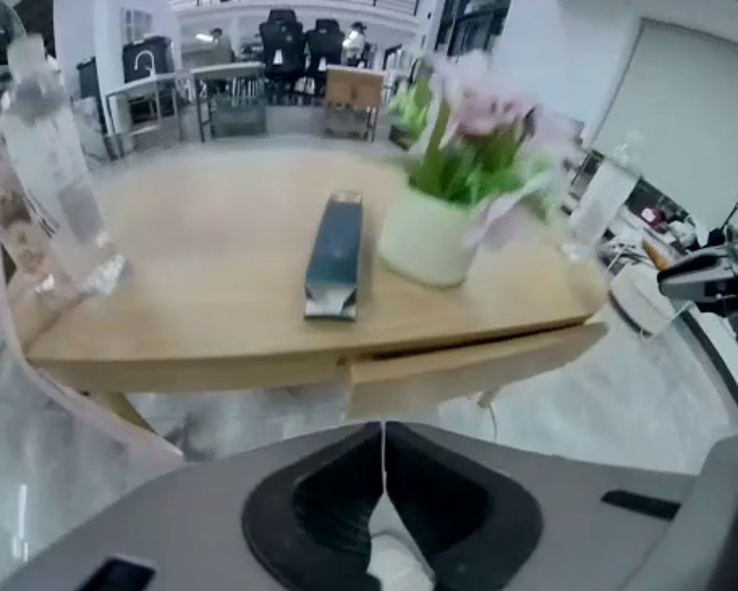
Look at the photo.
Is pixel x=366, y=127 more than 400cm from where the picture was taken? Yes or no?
No

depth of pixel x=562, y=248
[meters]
Maybe 0.373m.

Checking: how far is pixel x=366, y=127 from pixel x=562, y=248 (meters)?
Around 3.036m, point to point.

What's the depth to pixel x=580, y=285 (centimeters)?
About 30.6cm from the camera.

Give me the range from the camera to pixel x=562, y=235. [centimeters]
I'd say 37.0cm.

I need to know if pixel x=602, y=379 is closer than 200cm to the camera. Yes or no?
Yes

